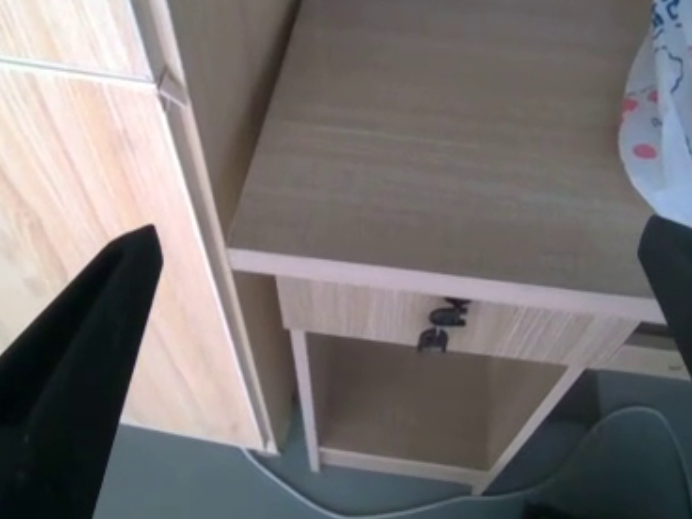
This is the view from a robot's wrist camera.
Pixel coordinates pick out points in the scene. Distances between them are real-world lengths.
Q1. Compute the norm of the vector from the spot at pixel 128,130 to the spot at pixel 188,296. A rough figure will do. Say it as you would aloud.
A1. Twenty-one centimetres

Q2. Depth comparison between the spot at pixel 380,198 and the spot at pixel 551,461: which is farther?
A2. The spot at pixel 551,461

Q3. More than 90 centimetres between the camera and the spot at pixel 188,296?
A3. No

Q4. If I'm looking through this camera, how far away is the spot at pixel 570,427? A rough figure will do. Say it as you would aloud.
A4. One hundred five centimetres

